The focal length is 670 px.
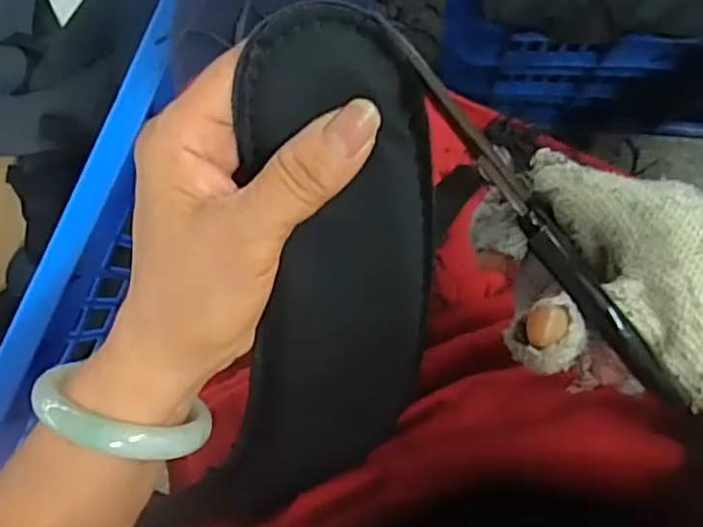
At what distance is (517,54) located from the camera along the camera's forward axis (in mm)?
659

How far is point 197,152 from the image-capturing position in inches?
8.53

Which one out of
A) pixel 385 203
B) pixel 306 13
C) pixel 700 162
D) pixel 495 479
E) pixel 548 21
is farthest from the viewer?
pixel 700 162

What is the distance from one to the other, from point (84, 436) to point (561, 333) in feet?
0.550

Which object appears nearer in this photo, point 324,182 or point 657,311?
point 324,182

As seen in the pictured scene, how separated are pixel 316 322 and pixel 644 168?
0.674m

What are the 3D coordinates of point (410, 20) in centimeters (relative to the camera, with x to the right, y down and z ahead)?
(7.3, -30.8, 85.5)

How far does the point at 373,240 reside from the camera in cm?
23.6

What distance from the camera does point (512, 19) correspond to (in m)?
0.472

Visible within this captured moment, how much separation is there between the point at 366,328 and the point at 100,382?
10.0 centimetres

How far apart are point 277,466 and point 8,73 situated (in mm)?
760

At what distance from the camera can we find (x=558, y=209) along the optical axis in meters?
0.262

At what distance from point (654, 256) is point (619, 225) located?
0.053 ft

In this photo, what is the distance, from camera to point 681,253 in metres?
0.237

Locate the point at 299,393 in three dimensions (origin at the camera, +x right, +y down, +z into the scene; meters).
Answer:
(-0.021, 0.053, 0.270)

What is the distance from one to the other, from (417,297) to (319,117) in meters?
0.083

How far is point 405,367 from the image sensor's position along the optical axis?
275mm

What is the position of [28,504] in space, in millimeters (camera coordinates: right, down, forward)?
(-121, 90, 242)

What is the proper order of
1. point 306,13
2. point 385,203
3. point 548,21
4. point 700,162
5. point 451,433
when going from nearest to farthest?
1. point 306,13
2. point 385,203
3. point 451,433
4. point 548,21
5. point 700,162

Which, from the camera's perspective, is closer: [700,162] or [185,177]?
[185,177]

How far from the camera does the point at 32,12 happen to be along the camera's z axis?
84.3cm

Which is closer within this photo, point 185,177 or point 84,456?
point 185,177

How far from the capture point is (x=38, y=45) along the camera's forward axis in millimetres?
838
